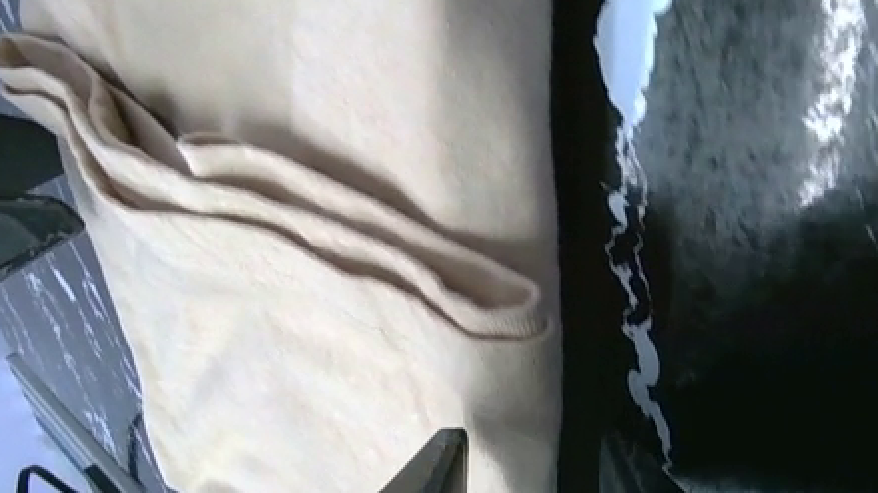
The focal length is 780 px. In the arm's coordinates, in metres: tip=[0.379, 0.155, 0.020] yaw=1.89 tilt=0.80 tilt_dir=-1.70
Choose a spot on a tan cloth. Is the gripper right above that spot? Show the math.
Tan cloth: pixel (330, 264)
Going straight down, the gripper lands at: (531, 443)
Gap right in the image ≈ -0.046 m
Gap up in the image ≈ 0.026 m
Image right, in the arm's axes = (cos(yaw), sin(yaw)) = (cos(1.89), sin(1.89)) = (-0.314, 0.949)
Image up, in the arm's axes = (-sin(yaw), cos(yaw)) = (-0.949, -0.314)
Move = gap right × image right + gap up × image up = -0.046 × (-0.314, 0.949) + 0.026 × (-0.949, -0.314) = (-0.010, -0.052) m
Goal = tip + move = (0.379, 0.155) + (-0.010, -0.052) = (0.369, 0.103) m
Length of the move = √((-0.010)² + (-0.052)²) = 0.053 m
Lined up (within 0.02 m)? 0.053 ≥ 0.02, so no
